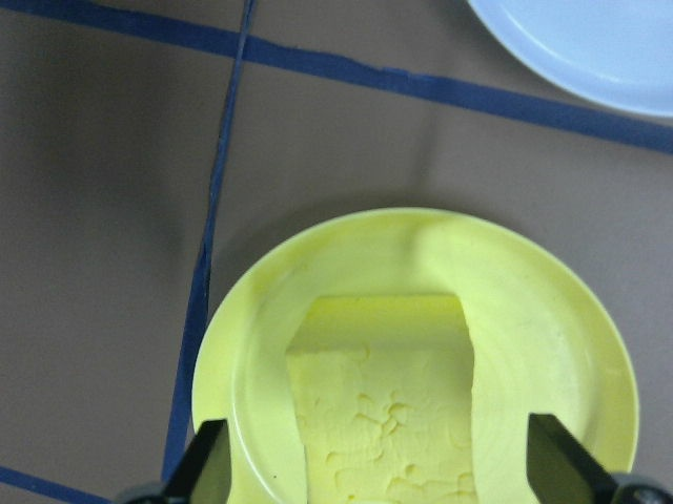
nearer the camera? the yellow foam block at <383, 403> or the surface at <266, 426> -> The yellow foam block at <383, 403>.
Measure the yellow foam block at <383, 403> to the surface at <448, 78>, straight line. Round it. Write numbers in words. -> Thirteen centimetres.
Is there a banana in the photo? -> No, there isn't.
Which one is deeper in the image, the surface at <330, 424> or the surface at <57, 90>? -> The surface at <57, 90>.
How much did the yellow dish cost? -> Can't tell from the photo.
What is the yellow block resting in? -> The yellow block is resting in a round yellow dish.
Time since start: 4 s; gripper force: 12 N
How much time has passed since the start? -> 4 s have passed since the start.
